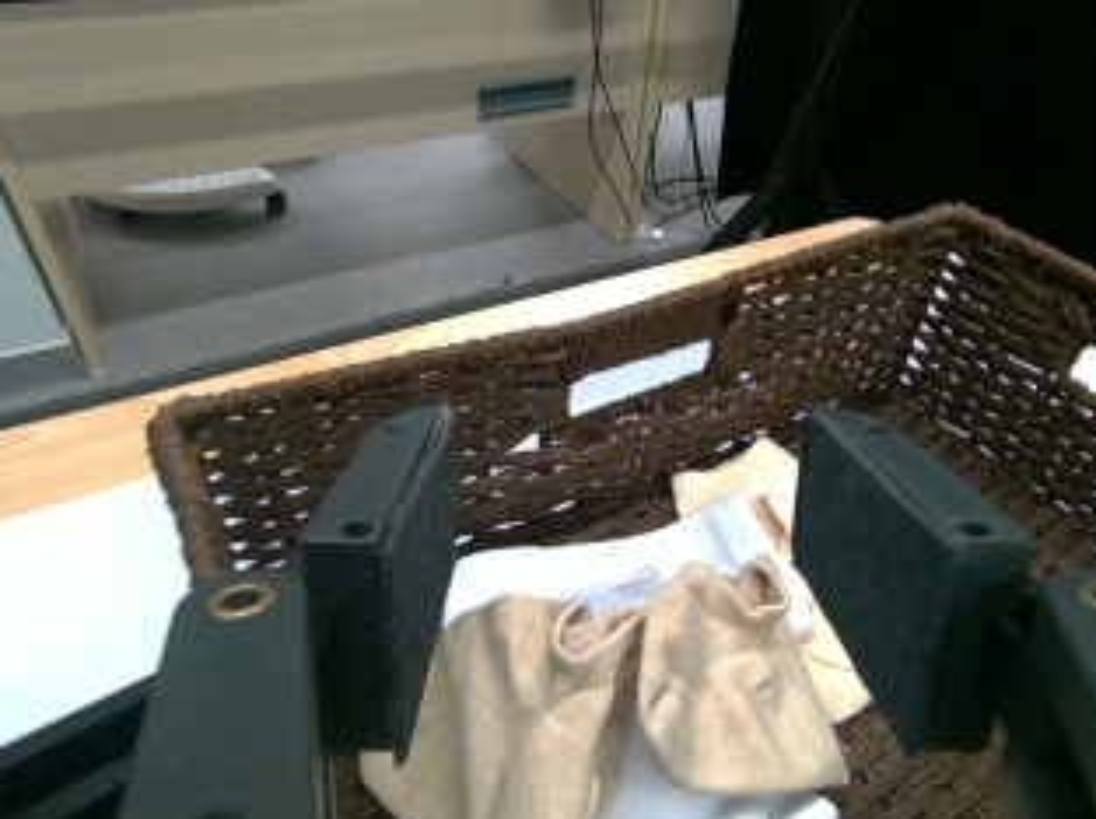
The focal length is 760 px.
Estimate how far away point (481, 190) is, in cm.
202.8
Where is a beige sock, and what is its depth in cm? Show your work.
Pixel: (740, 733)
Opposite edges: (685, 572), (760, 794)
Apparent span = sqrt((760 - 685)^2 + (794 - 572)^2) = 234 px
Actual span: about 7.2 cm
Distance = focal length * actual span / apparent span = 760 * 7.2 / 234 = 23.4 cm
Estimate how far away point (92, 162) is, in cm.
122.7
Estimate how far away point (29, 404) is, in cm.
130.8
